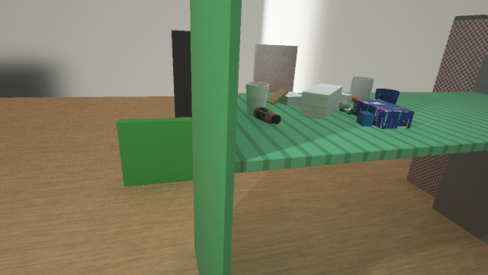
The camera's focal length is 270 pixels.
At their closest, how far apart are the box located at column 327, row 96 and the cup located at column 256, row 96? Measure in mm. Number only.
126
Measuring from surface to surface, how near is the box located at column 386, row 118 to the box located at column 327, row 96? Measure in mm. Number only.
69
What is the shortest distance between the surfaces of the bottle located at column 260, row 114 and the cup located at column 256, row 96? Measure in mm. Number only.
14
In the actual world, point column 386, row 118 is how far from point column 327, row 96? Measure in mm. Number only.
200
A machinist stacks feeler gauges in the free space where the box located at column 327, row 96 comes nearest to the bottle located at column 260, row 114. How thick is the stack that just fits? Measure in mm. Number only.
148
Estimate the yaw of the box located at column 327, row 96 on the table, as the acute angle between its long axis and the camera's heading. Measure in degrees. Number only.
28
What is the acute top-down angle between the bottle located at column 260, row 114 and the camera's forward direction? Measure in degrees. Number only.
37
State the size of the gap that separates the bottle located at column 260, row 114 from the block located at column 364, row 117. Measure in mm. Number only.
286
